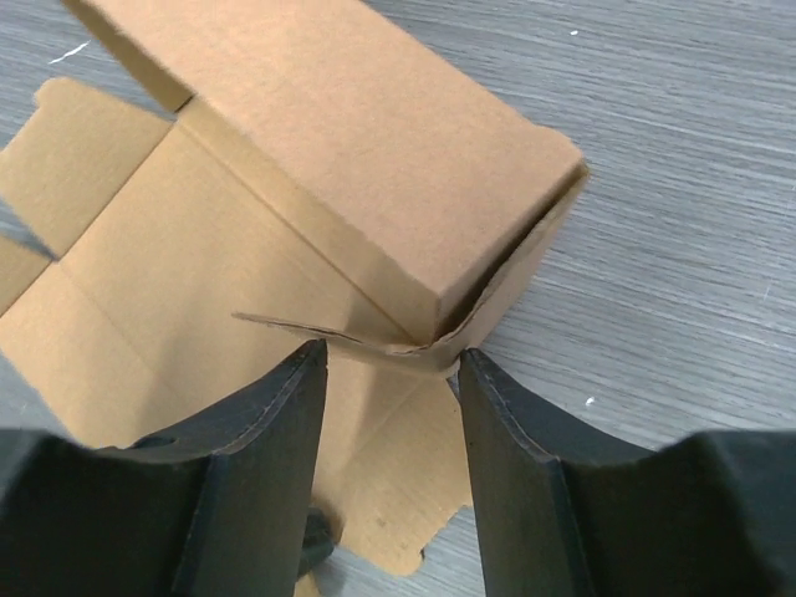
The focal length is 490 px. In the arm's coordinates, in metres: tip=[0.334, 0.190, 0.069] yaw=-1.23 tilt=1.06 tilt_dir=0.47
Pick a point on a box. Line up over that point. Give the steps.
Box: at (336, 189)
Going straight down, the gripper lands at: (413, 362)
Gap right in the image ~ 0.000 m
Gap up in the image ~ 0.033 m
Image right, in the arm's axes = (cos(yaw), sin(yaw)) = (cos(-1.23), sin(-1.23)) = (0.334, -0.942)
Image up, in the arm's axes = (-sin(yaw), cos(yaw)) = (0.942, 0.334)
Move = gap right * image right + gap up * image up = 0.000 * (0.334, -0.942) + 0.033 * (0.942, 0.334) = (0.031, 0.011) m
New position = tip + move = (0.334, 0.190) + (0.031, 0.011) = (0.365, 0.201) m
Distance to move = sqrt(0.031**2 + 0.011**2) = 0.033 m
Already lined up (within 0.02 m)? 0.033 >= 0.02, so no
